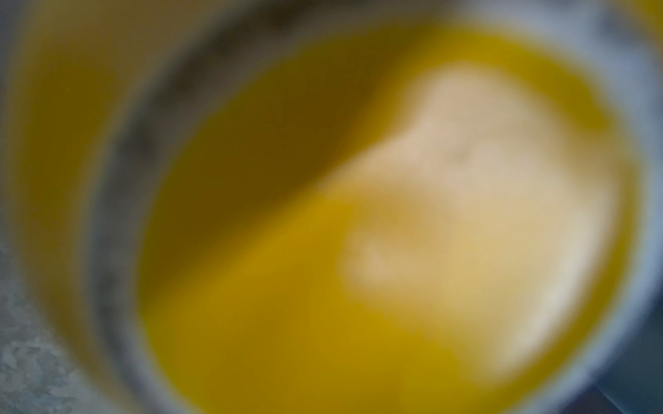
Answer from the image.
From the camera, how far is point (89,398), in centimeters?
I'd say 16.1 centimeters.
